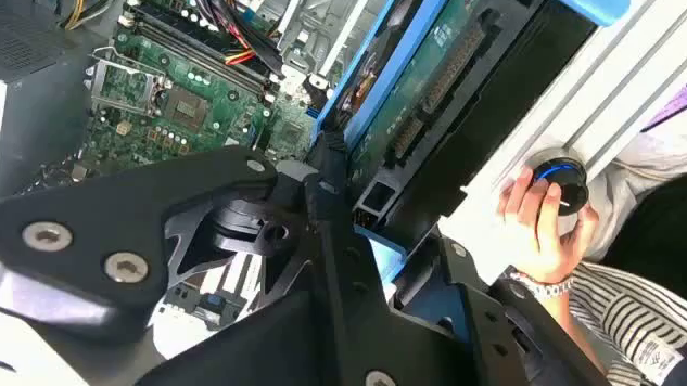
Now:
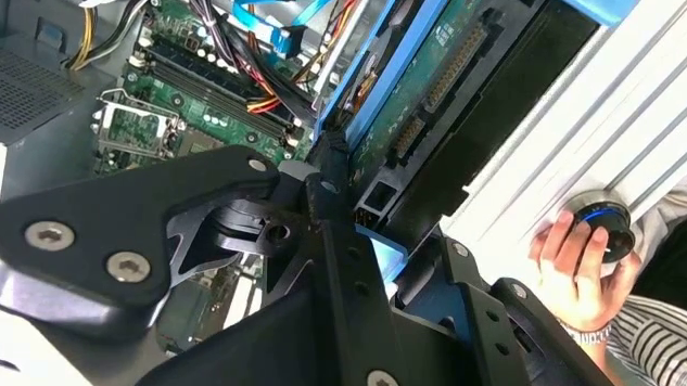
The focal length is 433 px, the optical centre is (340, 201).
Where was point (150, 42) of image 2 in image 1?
[137, 2]
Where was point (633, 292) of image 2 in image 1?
[605, 261]
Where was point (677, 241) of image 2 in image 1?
[645, 212]
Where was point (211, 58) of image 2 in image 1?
[193, 17]
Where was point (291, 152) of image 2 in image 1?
[268, 108]
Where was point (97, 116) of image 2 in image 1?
[89, 72]
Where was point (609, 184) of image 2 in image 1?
[567, 142]
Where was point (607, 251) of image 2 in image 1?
[563, 204]
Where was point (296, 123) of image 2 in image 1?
[272, 78]
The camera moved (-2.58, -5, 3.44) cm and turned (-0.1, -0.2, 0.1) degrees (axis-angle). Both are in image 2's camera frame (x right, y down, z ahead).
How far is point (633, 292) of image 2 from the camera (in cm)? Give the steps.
In image 1: (605, 261)
Lens distortion: small
With the camera's turn undone = (605, 261) rotated by (0.1, 0.2, -0.1) degrees = (607, 260)
Parallax in y = 260 - 292 = -32 px
Pixels from centre = 260 - 201 = 59 px
Depth = (focal length * move down - pixels from centre * move ahead) / parallax = (433 * (-5) - 59 * 3.44) / (-32) = (-2165 - 202.96) / (-32) = -2367.96 / (-32) = 74.0 cm
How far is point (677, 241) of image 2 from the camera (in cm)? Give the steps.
In image 1: (645, 212)
Lens distortion: small
With the camera's turn undone = (645, 212) rotated by (0.1, 0.2, -0.1) degrees = (647, 211)
Parallax in x = 647 - 677 = -30 px
Pixels from centre = 647 - 340 = 307 px
Depth = (focal length * move right - pixels from centre * move ahead) / parallax = (433 * (-2.58) - 307 * 3.44) / (-30) = (-1117.14 - 1056.08) / (-30) = -2173.22 / (-30) = 72.4 cm
